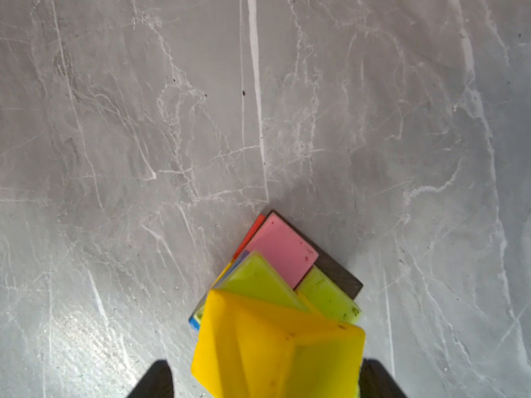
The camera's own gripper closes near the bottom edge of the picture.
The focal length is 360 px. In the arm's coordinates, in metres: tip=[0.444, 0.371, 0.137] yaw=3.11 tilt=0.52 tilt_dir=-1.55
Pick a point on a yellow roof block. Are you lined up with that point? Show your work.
Yellow roof block: at (278, 379)
Where the gripper would land: (262, 375)
Error right in the image ≈ 0.004 m
Error up in the image ≈ 0.000 m
Image right, in the arm's axes = (cos(yaw), sin(yaw)) = (cos(3.11), sin(3.11)) = (-1.000, 0.032)
Image up, in the arm's axes = (-sin(yaw), cos(yaw)) = (-0.032, -1.000)
Move = error right * image right + error up * image up = 0.004 * (-1.000, 0.032) + 0.000 * (-0.032, -1.000) = (-0.004, 0.000) m
New position = tip + move = (0.444, 0.371) + (-0.004, 0.000) = (0.440, 0.371) m
Distance to move = sqrt((-0.004)^2 + 0.000^2) = 0.004 m
Lined up (within 0.02 m)? 0.004 < 0.02, so yes
